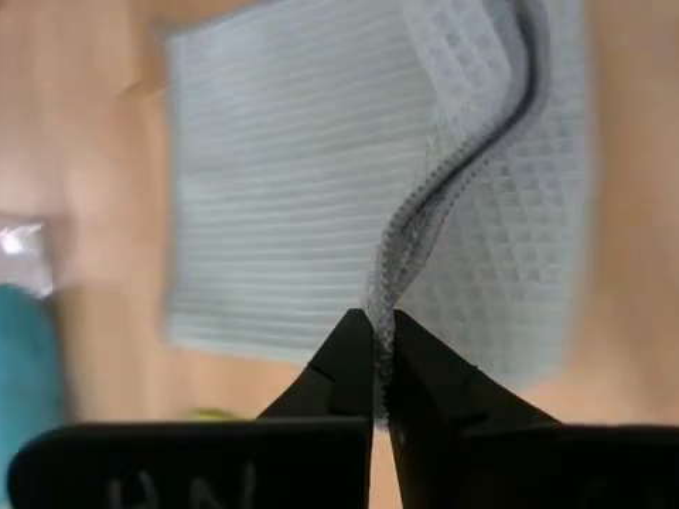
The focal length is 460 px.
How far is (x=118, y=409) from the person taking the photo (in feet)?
1.061

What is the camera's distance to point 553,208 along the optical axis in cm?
19.1

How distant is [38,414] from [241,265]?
19.8cm

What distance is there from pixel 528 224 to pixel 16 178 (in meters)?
0.411

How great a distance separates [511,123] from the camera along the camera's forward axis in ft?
0.648

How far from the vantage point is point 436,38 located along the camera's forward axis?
0.214 metres

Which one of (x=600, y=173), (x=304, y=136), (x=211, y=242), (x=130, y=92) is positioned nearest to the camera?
(x=600, y=173)

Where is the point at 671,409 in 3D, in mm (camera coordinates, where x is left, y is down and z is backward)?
(-126, 59, -172)

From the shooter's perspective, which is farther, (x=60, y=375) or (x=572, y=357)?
(x=60, y=375)

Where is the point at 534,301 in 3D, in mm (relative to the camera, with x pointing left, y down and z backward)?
(-83, 20, -194)

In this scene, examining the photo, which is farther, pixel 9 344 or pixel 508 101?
pixel 9 344

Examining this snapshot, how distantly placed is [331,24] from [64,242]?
0.868 ft

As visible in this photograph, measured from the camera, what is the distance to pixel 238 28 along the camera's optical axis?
0.867 ft

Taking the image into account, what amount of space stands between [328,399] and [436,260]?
0.155 m

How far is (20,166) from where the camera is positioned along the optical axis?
15.21 inches

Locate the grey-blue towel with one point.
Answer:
[386,283]

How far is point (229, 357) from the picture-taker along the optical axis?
0.275 m

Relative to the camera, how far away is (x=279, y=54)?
0.254 m
